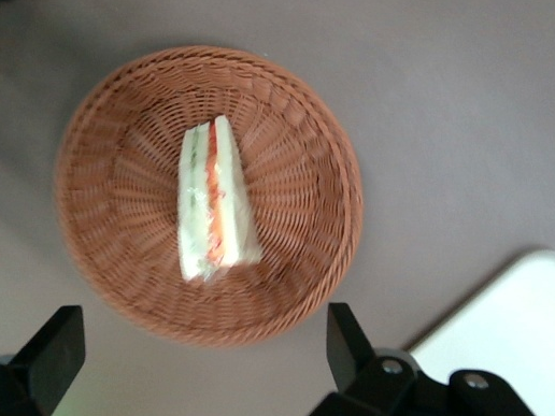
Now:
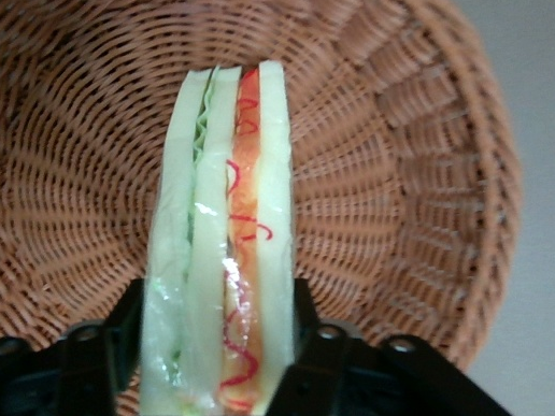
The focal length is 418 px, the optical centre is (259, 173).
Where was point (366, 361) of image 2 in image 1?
on the gripper
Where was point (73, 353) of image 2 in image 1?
on the gripper
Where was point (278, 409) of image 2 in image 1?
on the gripper
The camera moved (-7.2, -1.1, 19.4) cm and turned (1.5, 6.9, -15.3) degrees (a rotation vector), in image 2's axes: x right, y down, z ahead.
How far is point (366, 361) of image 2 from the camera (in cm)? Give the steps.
Same point in image 1: it moves with the camera, so can't triangulate
Estimated depth ~ 10.8 cm
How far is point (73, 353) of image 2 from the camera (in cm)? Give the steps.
Same point in image 1: it moves with the camera, so can't triangulate
Estimated depth ~ 10.7 cm
